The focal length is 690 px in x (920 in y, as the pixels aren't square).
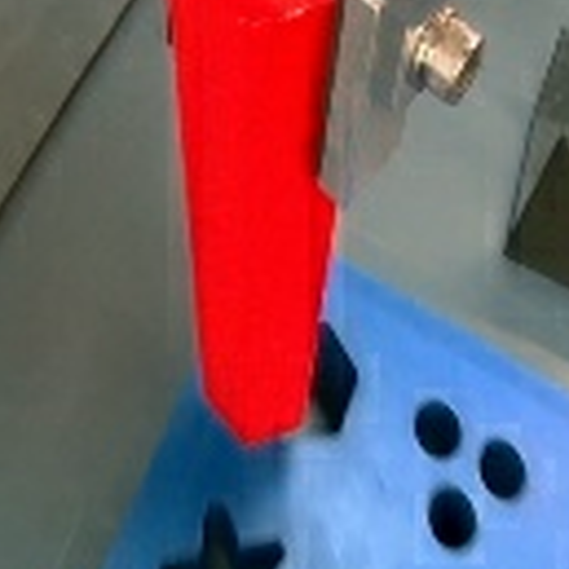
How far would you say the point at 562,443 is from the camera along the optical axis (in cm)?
28.8

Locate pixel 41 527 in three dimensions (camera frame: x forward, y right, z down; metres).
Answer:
(0.300, -0.107, 0.080)

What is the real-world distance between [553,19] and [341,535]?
31.6 centimetres

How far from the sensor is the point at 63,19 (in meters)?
0.384

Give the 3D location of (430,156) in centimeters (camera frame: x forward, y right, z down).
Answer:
(40.2, 8.3, -5.5)

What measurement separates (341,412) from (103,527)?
11.2 centimetres

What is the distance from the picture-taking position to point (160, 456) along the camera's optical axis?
0.881ft

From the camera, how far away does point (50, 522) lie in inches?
11.88

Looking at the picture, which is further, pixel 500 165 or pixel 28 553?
pixel 500 165

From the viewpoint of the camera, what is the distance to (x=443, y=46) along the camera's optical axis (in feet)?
0.371

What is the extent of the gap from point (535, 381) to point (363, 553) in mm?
94

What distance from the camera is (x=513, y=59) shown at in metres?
0.439

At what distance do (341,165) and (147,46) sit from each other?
0.316 metres

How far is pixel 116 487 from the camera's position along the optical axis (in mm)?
311

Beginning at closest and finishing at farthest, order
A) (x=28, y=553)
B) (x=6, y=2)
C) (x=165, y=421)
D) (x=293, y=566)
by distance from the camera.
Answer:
1. (x=293, y=566)
2. (x=28, y=553)
3. (x=165, y=421)
4. (x=6, y=2)

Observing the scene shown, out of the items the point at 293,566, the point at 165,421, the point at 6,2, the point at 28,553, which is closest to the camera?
the point at 293,566

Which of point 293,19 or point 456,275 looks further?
point 456,275

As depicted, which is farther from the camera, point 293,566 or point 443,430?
point 443,430

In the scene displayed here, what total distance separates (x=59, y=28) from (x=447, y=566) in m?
0.291

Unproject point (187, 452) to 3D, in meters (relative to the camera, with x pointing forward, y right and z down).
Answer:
(0.270, -0.038, 0.048)

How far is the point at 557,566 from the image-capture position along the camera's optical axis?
26.9 centimetres

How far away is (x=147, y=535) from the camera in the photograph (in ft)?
0.841

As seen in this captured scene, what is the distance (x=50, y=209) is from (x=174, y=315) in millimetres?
83
